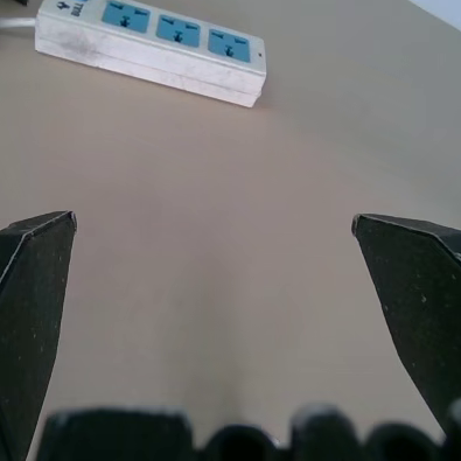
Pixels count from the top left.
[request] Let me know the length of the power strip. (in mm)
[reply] 173 millimeters
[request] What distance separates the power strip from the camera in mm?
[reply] 332 millimeters
